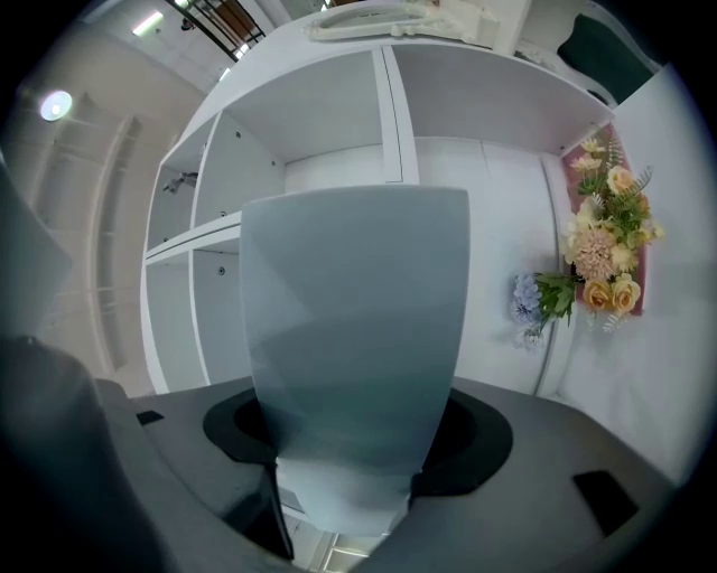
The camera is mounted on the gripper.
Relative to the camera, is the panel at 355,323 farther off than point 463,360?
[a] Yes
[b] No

b

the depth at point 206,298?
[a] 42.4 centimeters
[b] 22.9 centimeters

b

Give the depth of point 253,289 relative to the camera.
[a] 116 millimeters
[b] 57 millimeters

b

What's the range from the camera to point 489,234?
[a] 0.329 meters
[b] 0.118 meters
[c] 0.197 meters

a

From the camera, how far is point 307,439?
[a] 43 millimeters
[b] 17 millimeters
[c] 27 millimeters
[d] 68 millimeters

d

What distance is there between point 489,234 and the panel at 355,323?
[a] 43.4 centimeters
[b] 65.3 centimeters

a

